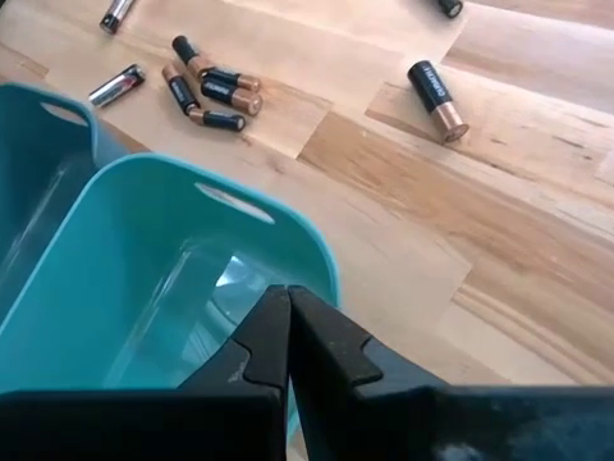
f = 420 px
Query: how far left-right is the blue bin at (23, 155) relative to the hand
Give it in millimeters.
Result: left: 184 mm
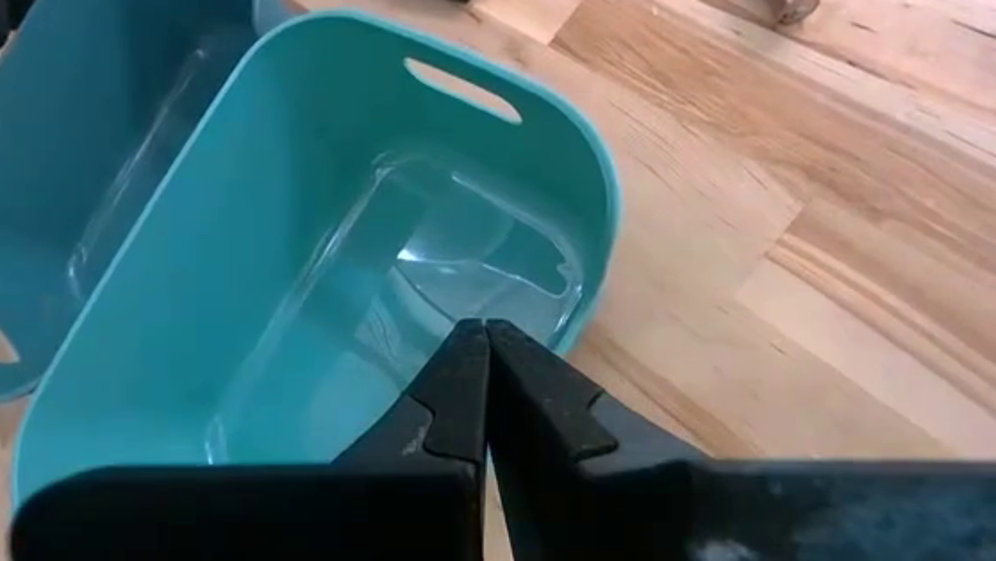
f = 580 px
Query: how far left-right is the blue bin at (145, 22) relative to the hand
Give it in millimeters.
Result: left: 161 mm
